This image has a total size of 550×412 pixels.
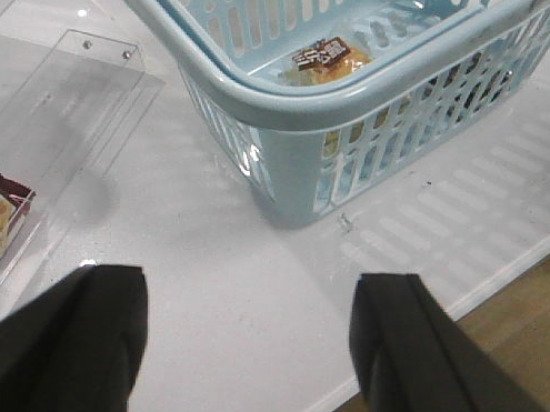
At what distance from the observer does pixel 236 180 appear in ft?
1.496

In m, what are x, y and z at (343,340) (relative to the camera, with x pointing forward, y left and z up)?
(0.386, -0.048, -0.093)

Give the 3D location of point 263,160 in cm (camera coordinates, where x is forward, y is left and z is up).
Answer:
(35.6, 0.7, 3.0)

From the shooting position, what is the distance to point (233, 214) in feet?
1.441

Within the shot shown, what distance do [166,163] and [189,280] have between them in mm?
112

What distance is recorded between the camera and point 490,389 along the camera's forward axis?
0.267 ft

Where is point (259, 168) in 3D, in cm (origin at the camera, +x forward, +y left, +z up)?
(38.2, 1.1, 2.7)

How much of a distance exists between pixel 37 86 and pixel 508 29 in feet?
1.396

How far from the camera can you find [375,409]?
99 mm

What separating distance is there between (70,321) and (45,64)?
510 mm

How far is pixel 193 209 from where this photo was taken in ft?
1.456

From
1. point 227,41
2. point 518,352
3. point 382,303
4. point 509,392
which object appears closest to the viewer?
point 509,392

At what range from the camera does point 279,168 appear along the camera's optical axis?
1.130 feet

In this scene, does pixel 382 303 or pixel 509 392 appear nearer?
pixel 509 392

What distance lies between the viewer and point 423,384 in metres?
0.083

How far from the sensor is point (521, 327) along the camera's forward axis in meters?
1.218

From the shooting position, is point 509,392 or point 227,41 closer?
point 509,392

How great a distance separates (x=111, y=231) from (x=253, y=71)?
0.197 meters

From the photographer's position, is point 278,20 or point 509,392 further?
point 278,20

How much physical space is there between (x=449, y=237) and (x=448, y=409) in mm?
359

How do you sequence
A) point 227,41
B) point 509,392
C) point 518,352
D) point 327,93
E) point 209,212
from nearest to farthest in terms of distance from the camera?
point 509,392, point 327,93, point 209,212, point 227,41, point 518,352

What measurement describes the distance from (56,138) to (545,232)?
1.360 feet

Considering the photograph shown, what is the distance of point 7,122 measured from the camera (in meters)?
0.501
